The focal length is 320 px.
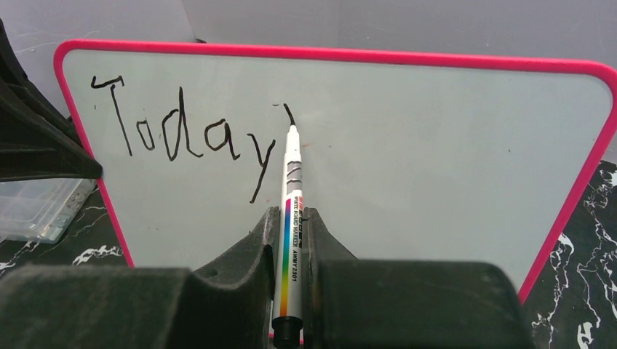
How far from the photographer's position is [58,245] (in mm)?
425

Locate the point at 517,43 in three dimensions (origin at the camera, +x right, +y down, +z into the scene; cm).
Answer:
(29.9, -19.2, 44.6)

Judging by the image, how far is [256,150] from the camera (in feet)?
0.710

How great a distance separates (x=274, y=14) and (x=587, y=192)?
0.611 metres

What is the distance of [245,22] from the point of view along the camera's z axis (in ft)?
2.257

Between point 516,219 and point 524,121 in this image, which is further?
point 516,219

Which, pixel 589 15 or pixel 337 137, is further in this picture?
pixel 589 15

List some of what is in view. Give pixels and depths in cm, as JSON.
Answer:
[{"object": "whiteboard marker", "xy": [292, 171], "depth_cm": 16.4}]

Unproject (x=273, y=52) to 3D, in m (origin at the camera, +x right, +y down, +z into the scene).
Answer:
(-0.020, -0.072, 0.180)

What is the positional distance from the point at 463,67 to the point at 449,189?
7.4 cm

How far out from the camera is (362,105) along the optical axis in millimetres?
184

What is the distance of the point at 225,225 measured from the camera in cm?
26.0

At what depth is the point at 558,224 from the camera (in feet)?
0.633

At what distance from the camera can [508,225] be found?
201 mm

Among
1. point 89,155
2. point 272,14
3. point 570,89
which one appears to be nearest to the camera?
point 570,89

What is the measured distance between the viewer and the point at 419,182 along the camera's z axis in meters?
0.200

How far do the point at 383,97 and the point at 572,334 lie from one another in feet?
1.130

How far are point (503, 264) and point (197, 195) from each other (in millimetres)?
231
